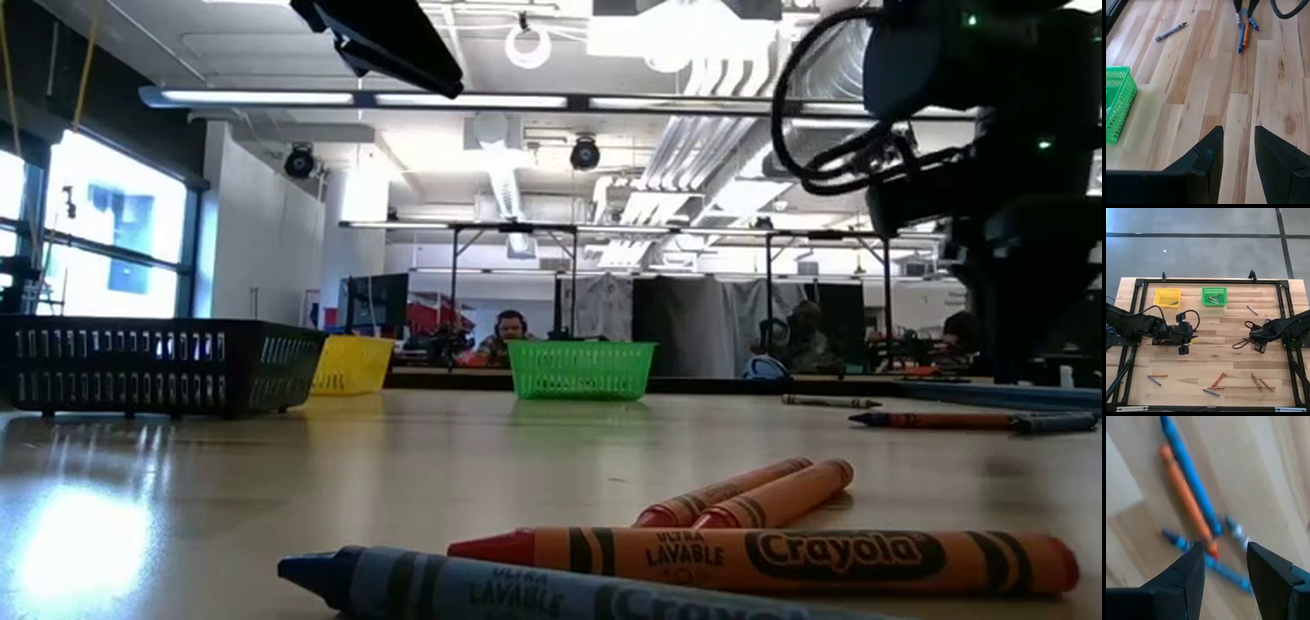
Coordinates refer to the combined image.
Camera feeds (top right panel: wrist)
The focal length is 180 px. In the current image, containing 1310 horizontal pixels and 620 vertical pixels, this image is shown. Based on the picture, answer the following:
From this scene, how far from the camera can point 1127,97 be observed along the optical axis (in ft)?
1.208

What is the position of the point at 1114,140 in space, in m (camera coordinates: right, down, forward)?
(-0.167, 0.069, 0.343)

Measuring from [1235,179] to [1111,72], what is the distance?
312 mm

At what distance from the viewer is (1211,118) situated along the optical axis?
0.335m

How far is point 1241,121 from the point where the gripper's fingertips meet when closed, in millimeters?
215

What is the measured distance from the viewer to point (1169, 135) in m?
0.337

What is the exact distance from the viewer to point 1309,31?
0.387 m

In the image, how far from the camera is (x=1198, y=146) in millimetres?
77

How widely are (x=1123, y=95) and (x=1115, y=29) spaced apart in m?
0.278

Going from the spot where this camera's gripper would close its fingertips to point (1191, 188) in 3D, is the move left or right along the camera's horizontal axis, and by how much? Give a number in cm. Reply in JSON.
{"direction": "left", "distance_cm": 2.3}

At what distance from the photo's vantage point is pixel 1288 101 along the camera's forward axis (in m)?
0.318

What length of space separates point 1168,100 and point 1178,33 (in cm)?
19.4

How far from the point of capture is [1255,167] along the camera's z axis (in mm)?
278

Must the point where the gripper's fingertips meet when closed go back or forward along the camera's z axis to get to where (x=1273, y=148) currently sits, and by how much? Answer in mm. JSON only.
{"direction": "back", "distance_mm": 36}

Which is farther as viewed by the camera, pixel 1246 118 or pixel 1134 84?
pixel 1134 84

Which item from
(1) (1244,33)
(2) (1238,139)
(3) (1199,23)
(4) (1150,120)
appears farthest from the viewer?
(3) (1199,23)

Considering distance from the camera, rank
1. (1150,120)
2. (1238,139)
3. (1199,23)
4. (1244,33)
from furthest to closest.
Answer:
(1199,23), (1244,33), (1150,120), (1238,139)

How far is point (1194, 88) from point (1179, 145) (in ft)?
0.392

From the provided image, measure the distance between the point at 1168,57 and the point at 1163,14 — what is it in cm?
17.0

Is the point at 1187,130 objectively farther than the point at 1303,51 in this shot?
No

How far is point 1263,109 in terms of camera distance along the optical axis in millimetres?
321

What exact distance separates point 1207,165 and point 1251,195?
239 mm

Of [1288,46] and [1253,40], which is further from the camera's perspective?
[1253,40]

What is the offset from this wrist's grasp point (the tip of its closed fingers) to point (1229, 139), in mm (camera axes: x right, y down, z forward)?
(18, 43, 201)

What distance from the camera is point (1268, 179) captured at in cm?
7.8

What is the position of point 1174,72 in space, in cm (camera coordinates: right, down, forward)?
(-7.2, -6.3, 40.8)

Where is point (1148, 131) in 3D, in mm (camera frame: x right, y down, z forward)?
(-109, 54, 351)
